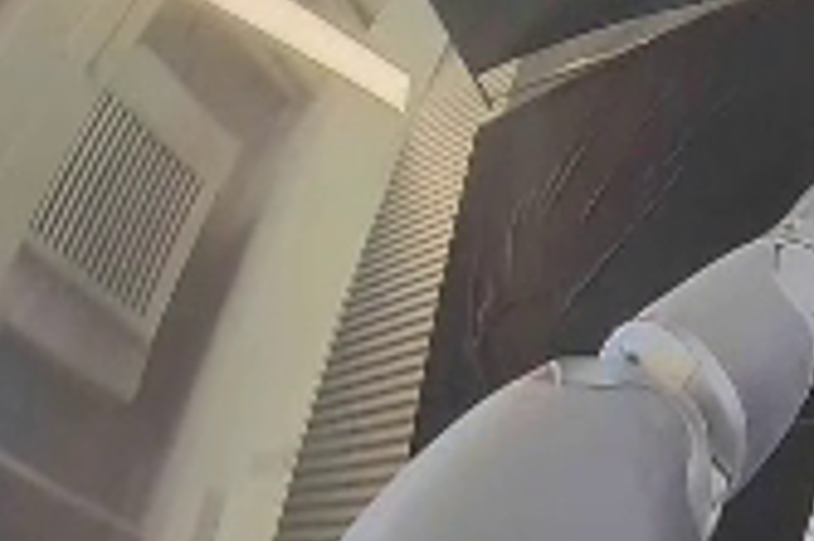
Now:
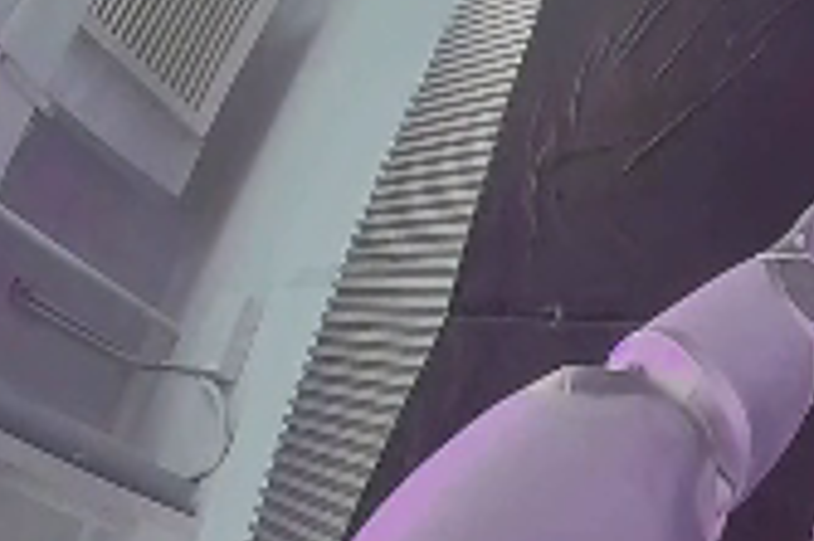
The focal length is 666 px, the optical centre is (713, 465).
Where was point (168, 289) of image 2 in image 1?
[128, 496]
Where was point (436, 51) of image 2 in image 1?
[371, 229]
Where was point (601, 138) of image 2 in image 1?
[537, 287]
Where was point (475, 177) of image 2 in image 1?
[420, 344]
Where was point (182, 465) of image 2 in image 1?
out of view
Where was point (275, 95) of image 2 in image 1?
[218, 292]
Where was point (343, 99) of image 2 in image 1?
[285, 289]
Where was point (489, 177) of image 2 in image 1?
[434, 341]
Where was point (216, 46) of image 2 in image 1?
[158, 249]
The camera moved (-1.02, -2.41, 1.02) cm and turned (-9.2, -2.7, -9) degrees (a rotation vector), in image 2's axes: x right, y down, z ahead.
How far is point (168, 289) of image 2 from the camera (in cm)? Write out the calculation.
In image 1: (128, 496)
Lens distortion: too large to triangulate
Estimated depth ≈ 163.5 cm
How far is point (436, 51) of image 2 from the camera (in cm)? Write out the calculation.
In image 1: (371, 229)
Lens distortion: too large to triangulate
Estimated depth ≈ 152.4 cm
